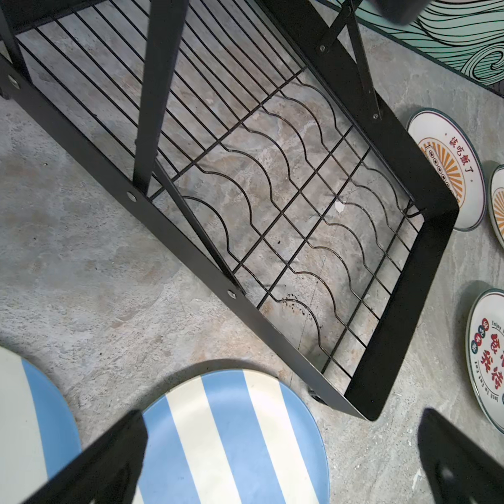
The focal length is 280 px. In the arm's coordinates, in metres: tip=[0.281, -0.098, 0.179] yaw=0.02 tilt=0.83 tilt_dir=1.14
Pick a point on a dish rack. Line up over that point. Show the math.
Dish rack: pixel (216, 107)
Where the gripper would land: (191, 372)
Gap right in the image ~ 0.003 m
Gap up in the image ~ 0.244 m
Image right, in the arm's axes = (cos(yaw), sin(yaw)) = (cos(0.02), sin(0.02)) = (1.000, 0.020)
Image up, in the arm's axes = (-sin(yaw), cos(yaw)) = (-0.020, 1.000)
Move = gap right * image right + gap up * image up = 0.003 * (1.000, 0.020) + 0.244 * (-0.020, 1.000) = (-0.002, 0.244) m
Target = tip + move = (0.281, -0.098) + (-0.002, 0.244) = (0.279, 0.146) m
Distance to move = sqrt((-0.002)**2 + 0.244**2) = 0.244 m
Lined up before the move (within 0.02 m)? 0.244 >= 0.02, so no
